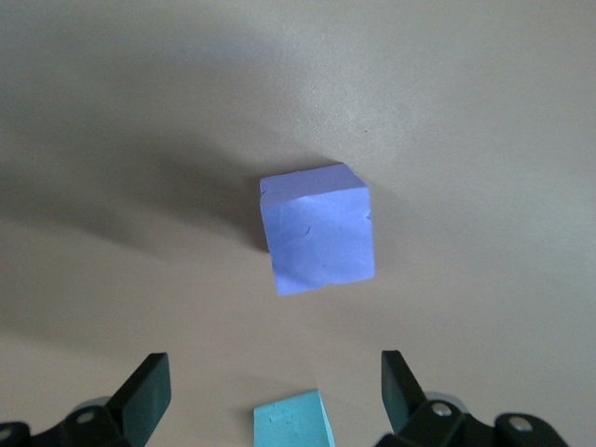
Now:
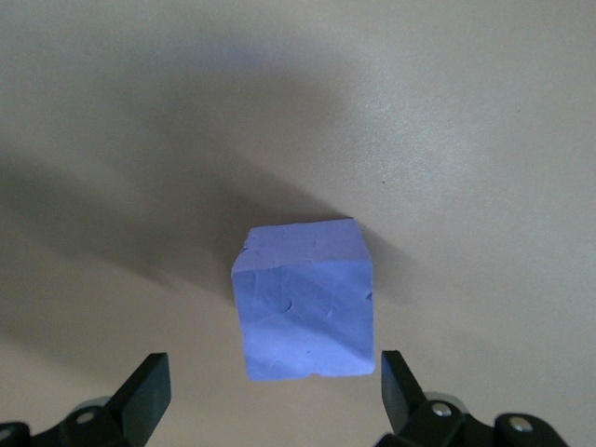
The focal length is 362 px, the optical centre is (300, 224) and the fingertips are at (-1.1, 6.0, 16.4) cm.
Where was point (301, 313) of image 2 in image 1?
[317, 234]
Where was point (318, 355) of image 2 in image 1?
[332, 268]
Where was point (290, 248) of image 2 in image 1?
[300, 187]
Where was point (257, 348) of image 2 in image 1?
[284, 267]
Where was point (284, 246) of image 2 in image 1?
[295, 186]
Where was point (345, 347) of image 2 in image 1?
[352, 259]
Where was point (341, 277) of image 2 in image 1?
[346, 202]
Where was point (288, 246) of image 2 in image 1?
[298, 186]
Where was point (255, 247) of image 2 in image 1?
[271, 189]
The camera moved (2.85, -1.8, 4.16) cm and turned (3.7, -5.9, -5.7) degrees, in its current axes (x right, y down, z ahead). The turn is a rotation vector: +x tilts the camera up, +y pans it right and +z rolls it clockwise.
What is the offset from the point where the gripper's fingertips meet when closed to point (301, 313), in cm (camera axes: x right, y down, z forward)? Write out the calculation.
Match in image 1: (317, 234)
Lens distortion: small
Corrected for the turn = (317, 234) rotated by (-3.7, 5.9, 5.7) degrees = (352, 261)
Disparity in y = 261 - 313 = -52 px
Pixels from centre = 261 - 224 = 37 px
Depth = (focal length * move down - pixels from centre * move ahead) / disparity = (362 * (-1.8) - 37 * 4.16) / (-52) = (-651.6 - 153.92) / (-52) = -805.52 / (-52) = 15.5 cm
Right of the camera = (x - centre x) * depth / focal length = (301 - 300) * 15.5 / 362 = 0.0 cm
Down from the camera = (y - centre y) * depth / focal length = (313 - 224) * 15.5 / 362 = 3.8 cm
From the fingertips = (right, down, depth) - fingertips = (0.0, 3.8, 15.5) - (-1.1, 6.0, 16.4) = (1.1, -2.2, -0.9) cm
Between the fingers? no
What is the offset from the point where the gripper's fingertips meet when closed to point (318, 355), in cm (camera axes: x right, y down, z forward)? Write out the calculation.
Match in image 1: (332, 268)
Lens distortion: small
Corrected for the turn = (332, 268) rotated by (-3.7, 5.9, 5.7) degrees = (365, 298)
Disparity in y = 298 - 355 = -57 px
Pixels from centre = 298 - 224 = 74 px
Depth = (focal length * move down - pixels from centre * move ahead) / disparity = (362 * (-1.8) - 74 * 4.16) / (-57) = (-651.6 - 307.84) / (-57) = -959.44 / (-57) = 16.8 cm
Right of the camera = (x - centre x) * depth / focal length = (318 - 300) * 16.8 / 362 = 0.8 cm
Down from the camera = (y - centre y) * depth / focal length = (355 - 224) * 16.8 / 362 = 6.1 cm
From the fingertips = (right, down, depth) - fingertips = (0.8, 6.1, 16.8) - (-1.1, 6.0, 16.4) = (1.9, 0.1, 0.4) cm
Between the fingers? yes
